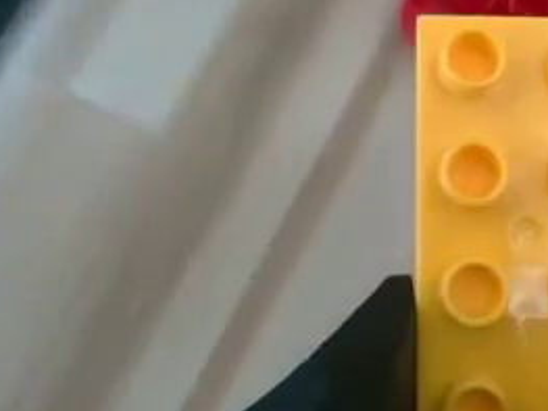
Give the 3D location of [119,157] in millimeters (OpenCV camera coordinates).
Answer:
(-42, -14, 204)

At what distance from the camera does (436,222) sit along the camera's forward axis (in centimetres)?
9.6

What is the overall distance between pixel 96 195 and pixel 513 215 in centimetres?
13.8

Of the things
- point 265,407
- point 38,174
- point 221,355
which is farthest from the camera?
point 38,174

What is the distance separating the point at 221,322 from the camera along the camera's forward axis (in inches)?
7.43

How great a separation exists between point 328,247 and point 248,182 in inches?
1.13

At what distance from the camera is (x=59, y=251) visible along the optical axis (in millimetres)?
204

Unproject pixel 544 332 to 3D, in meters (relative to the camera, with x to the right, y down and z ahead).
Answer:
(0.037, 0.018, 0.089)

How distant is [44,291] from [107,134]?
0.046m

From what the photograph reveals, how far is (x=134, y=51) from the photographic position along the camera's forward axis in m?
0.209

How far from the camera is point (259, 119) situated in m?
0.196

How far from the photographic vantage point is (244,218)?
0.192 meters

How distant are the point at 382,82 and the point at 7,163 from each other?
108 millimetres

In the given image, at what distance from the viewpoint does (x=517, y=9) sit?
0.163m

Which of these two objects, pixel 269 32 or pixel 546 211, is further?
pixel 269 32

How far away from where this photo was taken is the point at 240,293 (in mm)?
189

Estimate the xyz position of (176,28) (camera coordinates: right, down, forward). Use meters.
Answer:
(-0.027, -0.052, 0.207)

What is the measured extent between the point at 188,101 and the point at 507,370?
136 mm

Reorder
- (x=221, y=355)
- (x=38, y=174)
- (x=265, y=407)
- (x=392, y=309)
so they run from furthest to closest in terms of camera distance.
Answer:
(x=38, y=174) → (x=221, y=355) → (x=392, y=309) → (x=265, y=407)

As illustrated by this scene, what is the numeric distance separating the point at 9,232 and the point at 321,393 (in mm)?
160

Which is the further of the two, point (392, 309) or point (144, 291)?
point (144, 291)

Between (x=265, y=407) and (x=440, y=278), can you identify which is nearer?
(x=265, y=407)

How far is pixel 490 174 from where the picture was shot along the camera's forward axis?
93 millimetres
